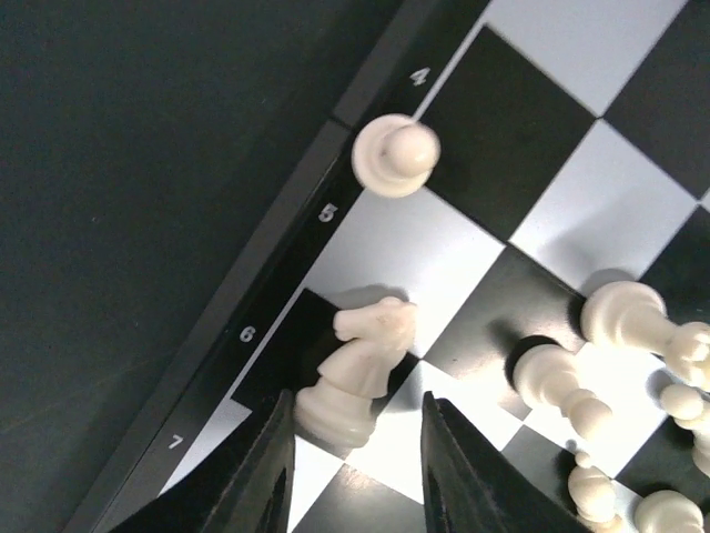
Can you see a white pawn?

Yes

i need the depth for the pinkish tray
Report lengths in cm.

I can't tell, because I don't see any pinkish tray.

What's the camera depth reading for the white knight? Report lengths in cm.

8.7 centimeters

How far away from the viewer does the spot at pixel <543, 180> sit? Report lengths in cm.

9.3 centimeters

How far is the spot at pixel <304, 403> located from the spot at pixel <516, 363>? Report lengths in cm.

5.0 centimeters

